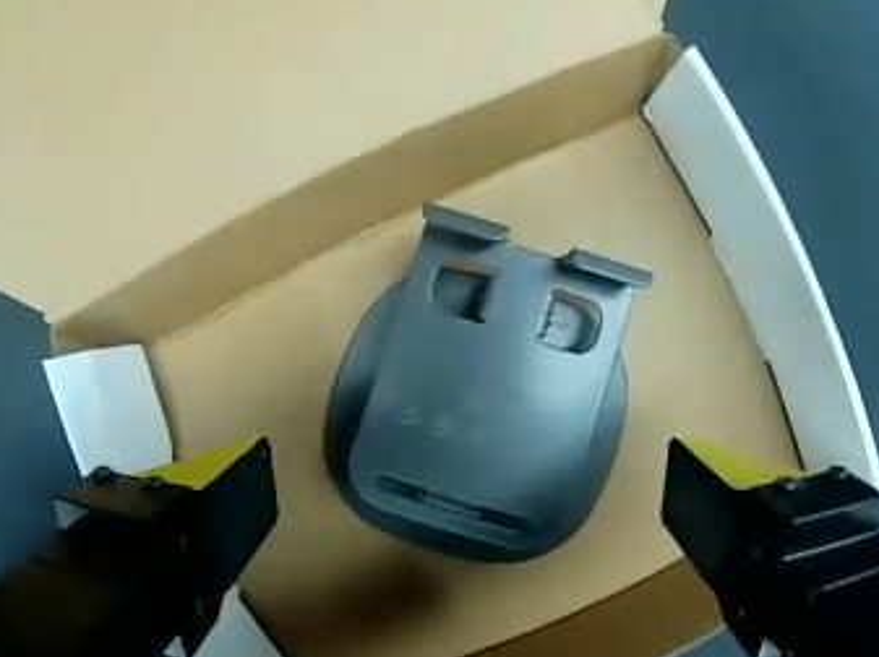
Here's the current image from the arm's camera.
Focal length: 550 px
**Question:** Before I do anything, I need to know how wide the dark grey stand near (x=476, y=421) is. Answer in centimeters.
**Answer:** 8 cm

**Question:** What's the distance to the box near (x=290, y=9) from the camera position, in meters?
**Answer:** 0.13 m

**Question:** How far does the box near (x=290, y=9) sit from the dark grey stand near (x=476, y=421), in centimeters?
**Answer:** 12 cm

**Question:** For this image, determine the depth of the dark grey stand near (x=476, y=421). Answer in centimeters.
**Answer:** 13 cm

